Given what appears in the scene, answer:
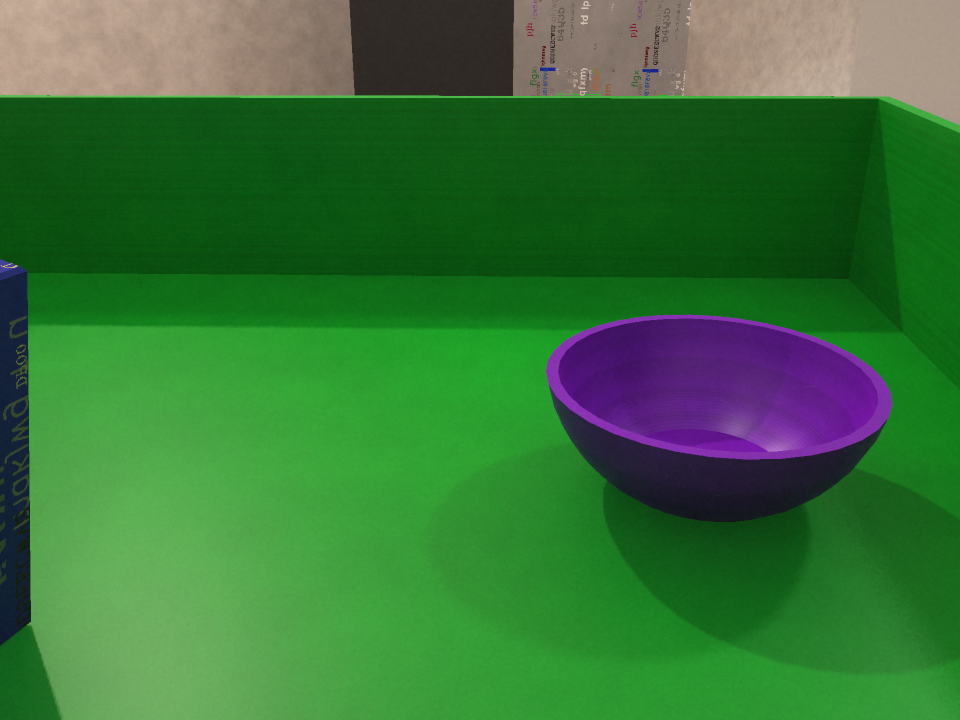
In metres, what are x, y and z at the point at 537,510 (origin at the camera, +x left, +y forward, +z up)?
(-0.014, 0.227, -0.037)

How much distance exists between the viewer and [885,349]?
315mm

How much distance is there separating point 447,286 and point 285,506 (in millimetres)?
164

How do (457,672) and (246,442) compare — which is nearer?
(457,672)

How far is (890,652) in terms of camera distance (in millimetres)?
181

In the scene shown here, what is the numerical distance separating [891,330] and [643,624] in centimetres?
19.3

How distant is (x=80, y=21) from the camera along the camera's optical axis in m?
2.902

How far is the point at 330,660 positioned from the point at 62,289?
9.98 inches

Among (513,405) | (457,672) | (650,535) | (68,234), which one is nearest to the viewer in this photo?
(457,672)

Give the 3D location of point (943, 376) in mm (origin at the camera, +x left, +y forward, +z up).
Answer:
(-147, 296, -5)

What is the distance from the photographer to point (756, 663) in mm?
178

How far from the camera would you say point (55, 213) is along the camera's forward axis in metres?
0.381

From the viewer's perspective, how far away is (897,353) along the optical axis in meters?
0.312

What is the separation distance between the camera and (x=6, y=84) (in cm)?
285.2

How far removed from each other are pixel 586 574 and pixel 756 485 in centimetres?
4.1

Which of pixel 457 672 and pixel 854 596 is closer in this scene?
pixel 457 672

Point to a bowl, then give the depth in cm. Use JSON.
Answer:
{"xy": [716, 409], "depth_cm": 25.8}

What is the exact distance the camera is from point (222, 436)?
261 millimetres
